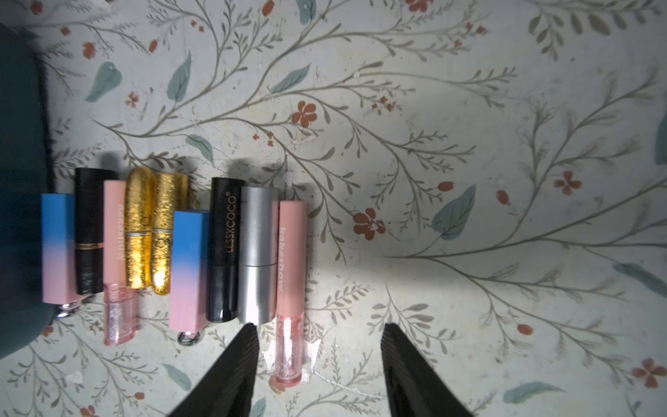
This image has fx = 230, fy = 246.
(1) how far do I still have to push forward to be even with the silver lipstick @ <258, 253>
Solution: Close to 4.6 centimetres.
(2) How far does the camera sit from the pink gloss tube @ <291, 274>?
Solution: The depth is 13.9 centimetres.
(3) If the jaws kept going straight ahead, would they pass within 4 centimetres of the pink gloss tube @ <291, 274>?
Solution: Yep.
(4) To center the silver lipstick @ <258, 253> on the gripper's axis, what sideways and vertical motion is required?
Solution: The move is 3.8 centimetres left and 0.4 centimetres up.
